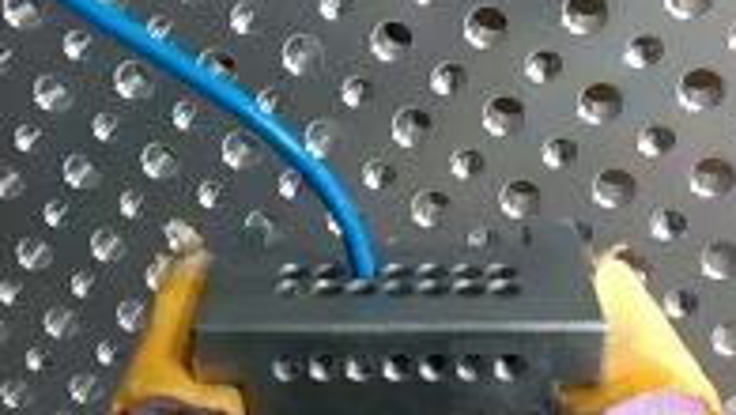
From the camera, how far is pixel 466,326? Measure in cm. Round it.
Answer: approximately 11 centimeters
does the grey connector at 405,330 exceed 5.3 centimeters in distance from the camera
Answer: yes
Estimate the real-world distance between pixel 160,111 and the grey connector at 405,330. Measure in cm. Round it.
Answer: approximately 15 centimeters
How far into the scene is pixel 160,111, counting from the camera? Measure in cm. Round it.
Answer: approximately 25 centimeters
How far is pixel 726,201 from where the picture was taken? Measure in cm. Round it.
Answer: approximately 24 centimeters
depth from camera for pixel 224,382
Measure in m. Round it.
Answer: approximately 0.12 meters
